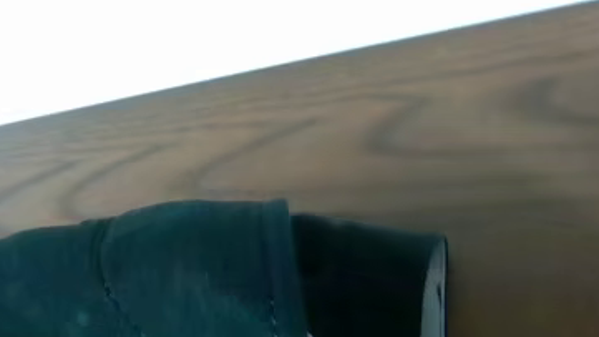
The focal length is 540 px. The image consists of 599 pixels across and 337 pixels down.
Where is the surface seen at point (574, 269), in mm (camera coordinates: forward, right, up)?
(249, 130, -48)

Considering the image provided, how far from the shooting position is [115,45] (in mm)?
424

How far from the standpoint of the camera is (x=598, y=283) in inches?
9.50

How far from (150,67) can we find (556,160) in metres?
0.310

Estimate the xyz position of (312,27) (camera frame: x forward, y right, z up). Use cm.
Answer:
(39.2, 1.0, 10.1)

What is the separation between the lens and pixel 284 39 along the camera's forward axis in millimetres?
403

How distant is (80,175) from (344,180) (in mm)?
220

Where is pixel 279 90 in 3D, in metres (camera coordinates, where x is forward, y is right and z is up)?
(0.403, -0.014, 0.057)

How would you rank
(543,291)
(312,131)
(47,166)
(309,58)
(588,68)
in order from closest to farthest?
(543,291)
(588,68)
(312,131)
(309,58)
(47,166)

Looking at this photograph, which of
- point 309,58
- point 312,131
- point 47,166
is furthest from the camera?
point 47,166

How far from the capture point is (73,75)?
1.495ft

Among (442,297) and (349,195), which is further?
(349,195)

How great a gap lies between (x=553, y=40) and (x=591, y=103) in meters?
0.059

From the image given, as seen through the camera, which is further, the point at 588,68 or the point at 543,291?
the point at 588,68

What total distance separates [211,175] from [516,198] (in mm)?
199

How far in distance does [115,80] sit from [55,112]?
8.0 cm

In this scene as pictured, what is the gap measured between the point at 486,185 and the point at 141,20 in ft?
0.893

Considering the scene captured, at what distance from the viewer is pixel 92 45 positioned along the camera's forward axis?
42.7cm

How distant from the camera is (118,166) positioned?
414 mm

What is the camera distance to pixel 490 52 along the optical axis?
35.2cm

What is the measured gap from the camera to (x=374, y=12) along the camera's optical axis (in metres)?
0.376

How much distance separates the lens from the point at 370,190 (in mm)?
319

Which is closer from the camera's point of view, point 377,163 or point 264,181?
point 377,163
